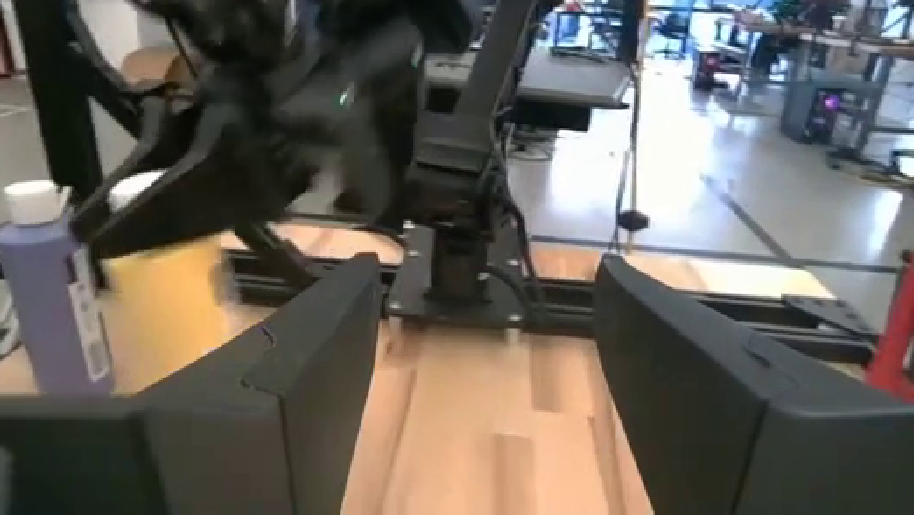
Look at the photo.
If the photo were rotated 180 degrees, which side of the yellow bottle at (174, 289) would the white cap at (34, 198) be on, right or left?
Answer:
Right.
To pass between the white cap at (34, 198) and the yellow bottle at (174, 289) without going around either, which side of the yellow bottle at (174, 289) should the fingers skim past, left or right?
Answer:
Left.
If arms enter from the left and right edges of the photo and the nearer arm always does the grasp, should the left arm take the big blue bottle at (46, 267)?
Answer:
Yes.
